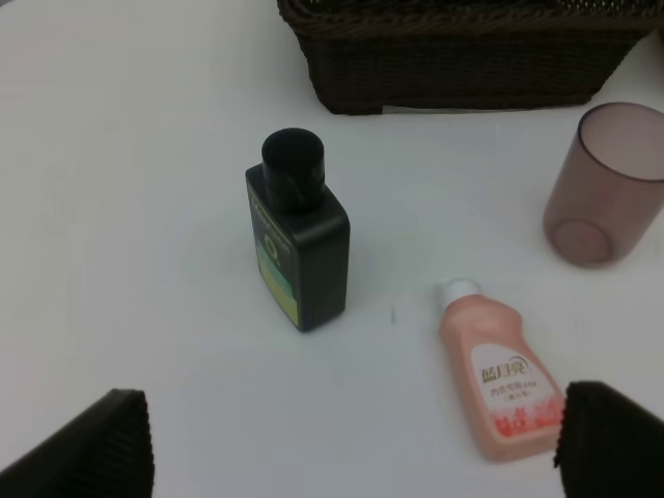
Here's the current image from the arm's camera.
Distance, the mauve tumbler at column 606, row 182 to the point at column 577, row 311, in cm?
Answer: roughly 10.2cm
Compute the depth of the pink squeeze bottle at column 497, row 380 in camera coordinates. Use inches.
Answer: roughly 14.6in
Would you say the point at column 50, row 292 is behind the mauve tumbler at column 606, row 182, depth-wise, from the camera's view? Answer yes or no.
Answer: yes
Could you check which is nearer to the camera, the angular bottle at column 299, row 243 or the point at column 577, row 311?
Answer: the angular bottle at column 299, row 243
